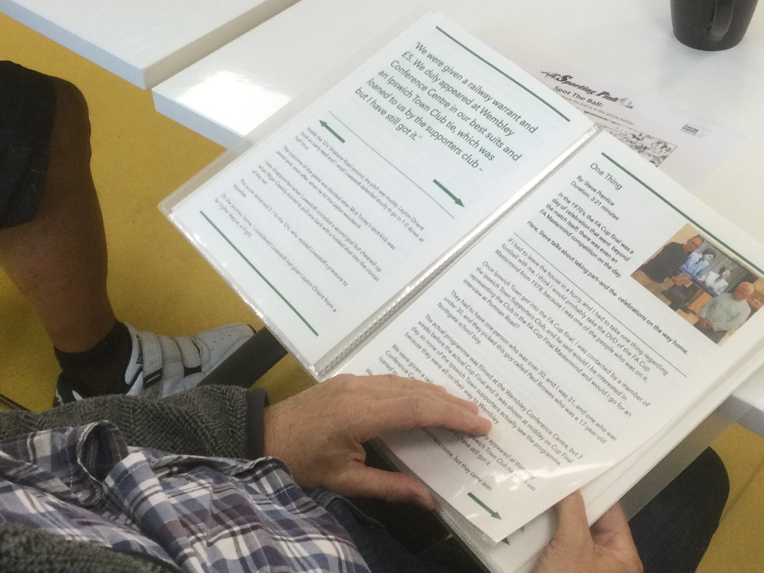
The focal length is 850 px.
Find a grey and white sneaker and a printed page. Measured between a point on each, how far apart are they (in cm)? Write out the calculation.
Grey and white sneaker: pixel (170, 361), depth ≈ 119.7 cm
Printed page: pixel (579, 333), depth ≈ 56.5 cm
Gap in the image plane ≈ 45.1 cm
Depth gap = 119.7 − 56.5 = 63.2 cm
Distance = √(gap in the image plane² + depth gap²) = √(45.1² + 63.2²) = 77.6 cm
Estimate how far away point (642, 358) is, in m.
0.554
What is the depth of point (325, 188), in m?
0.636
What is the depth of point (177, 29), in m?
0.710
